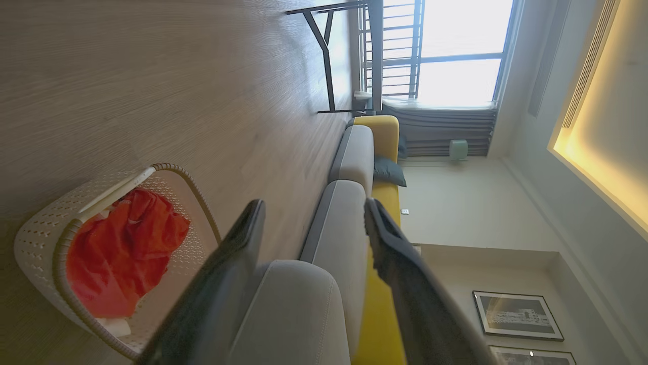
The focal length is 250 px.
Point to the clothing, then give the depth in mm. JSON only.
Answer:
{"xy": [121, 243], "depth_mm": 379}

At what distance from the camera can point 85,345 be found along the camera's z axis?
15.45 inches

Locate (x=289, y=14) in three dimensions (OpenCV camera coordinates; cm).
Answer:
(-16.7, -82.6, 126.9)

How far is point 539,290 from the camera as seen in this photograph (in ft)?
7.445

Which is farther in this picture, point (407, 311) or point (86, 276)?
point (86, 276)

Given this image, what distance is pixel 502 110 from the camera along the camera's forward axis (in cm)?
345.4

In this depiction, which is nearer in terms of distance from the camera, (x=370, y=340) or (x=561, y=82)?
(x=370, y=340)

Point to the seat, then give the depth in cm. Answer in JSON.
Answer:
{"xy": [339, 228], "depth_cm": 150.7}

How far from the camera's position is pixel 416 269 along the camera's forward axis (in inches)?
2.89

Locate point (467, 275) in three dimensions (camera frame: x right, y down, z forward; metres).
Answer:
(1.478, 1.021, 2.499)

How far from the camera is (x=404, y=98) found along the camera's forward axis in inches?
154.29

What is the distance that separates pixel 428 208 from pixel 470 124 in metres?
1.637

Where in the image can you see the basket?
(40, 239)

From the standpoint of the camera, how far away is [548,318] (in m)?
2.057

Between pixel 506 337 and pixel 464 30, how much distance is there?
359.6 cm

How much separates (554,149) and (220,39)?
136.49 inches

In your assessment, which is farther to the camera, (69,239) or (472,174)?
(472,174)

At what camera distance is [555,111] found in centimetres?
274.0

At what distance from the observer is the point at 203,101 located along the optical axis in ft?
2.222

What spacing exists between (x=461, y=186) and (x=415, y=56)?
197.5 cm
